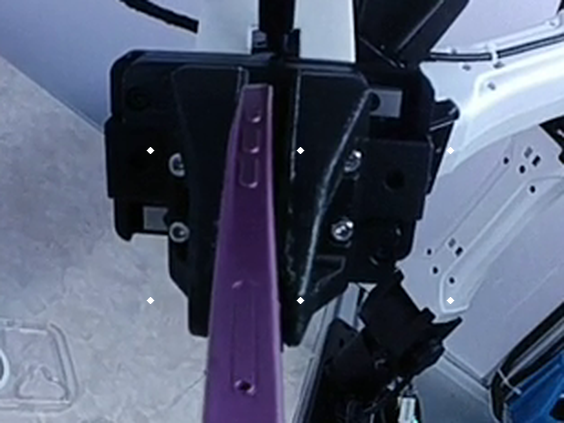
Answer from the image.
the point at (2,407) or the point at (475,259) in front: The point at (2,407)
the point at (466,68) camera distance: 37 centimetres
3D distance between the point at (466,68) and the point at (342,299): 49 centimetres
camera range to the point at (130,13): 78 centimetres
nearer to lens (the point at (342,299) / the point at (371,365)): The point at (371,365)
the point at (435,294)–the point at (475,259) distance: 5 centimetres
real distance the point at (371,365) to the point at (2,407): 36 centimetres
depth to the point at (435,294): 57 centimetres
